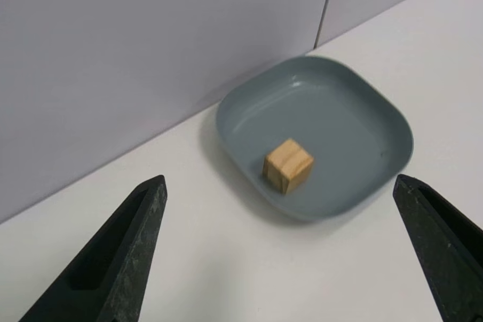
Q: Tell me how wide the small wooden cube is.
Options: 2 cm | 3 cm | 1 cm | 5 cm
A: 3 cm
